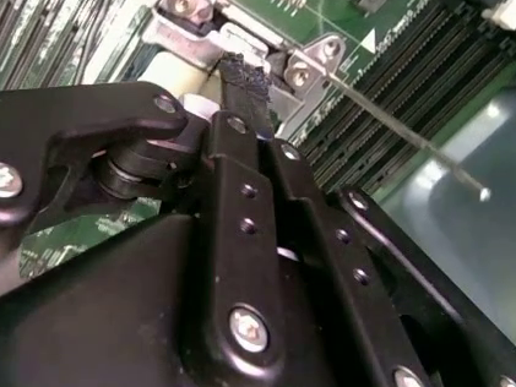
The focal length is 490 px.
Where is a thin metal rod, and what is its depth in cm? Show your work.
Location: (349, 92)
Edge pixels: (328, 72), (490, 197)
Size in the image = sqrt((490 - 328)^2 + (197 - 72)^2) = 205 px
Physical size: about 7.0 cm
Depth = focal length * physical size / size in the image = 490 * 7.0 / 205 = 16.7 cm
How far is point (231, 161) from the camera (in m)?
0.101
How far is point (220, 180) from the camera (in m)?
0.092
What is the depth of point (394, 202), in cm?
19.4
